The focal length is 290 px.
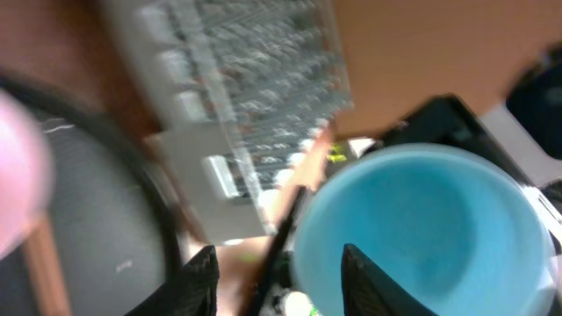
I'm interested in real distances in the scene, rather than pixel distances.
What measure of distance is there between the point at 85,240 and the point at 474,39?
83.4 cm

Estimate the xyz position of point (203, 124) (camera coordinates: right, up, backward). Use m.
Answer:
(-0.080, 0.035, -0.290)

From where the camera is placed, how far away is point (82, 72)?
262 mm

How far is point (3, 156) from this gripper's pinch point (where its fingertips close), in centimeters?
19.2

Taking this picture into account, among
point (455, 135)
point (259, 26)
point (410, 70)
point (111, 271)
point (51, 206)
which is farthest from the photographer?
point (410, 70)

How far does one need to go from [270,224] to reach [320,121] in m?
0.335

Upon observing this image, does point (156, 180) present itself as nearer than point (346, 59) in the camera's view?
Yes

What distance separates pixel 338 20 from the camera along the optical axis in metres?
0.745

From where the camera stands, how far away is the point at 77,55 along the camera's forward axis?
0.852 feet

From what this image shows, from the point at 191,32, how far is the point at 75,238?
203 mm

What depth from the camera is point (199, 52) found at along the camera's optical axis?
25.6cm

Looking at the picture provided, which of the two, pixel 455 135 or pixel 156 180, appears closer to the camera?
pixel 455 135

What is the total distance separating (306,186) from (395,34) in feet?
1.470

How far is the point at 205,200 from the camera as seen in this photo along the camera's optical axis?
336 mm

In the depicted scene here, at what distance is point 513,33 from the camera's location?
637 millimetres

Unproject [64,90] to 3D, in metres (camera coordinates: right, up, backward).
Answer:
(-0.191, 0.060, -0.247)

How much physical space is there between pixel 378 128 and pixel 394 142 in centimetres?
76.8

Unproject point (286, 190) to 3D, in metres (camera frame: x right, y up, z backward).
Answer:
(0.009, -0.065, -0.584)

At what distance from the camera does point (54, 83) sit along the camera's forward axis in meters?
0.242

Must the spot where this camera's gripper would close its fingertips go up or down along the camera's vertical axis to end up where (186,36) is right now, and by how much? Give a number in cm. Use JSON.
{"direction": "up", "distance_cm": 14.6}

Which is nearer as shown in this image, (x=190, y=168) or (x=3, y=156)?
(x=3, y=156)

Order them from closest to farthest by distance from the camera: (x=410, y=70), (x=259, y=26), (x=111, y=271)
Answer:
(x=111, y=271) < (x=259, y=26) < (x=410, y=70)

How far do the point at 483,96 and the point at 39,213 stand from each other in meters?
0.900

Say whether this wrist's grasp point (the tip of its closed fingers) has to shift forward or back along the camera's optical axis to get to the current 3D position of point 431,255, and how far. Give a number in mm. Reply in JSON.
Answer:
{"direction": "forward", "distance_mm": 41}

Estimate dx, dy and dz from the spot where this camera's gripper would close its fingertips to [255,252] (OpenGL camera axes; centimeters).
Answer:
(-4.2, -11.9, -37.2)

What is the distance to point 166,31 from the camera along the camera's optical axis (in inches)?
10.43

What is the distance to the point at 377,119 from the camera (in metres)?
0.873
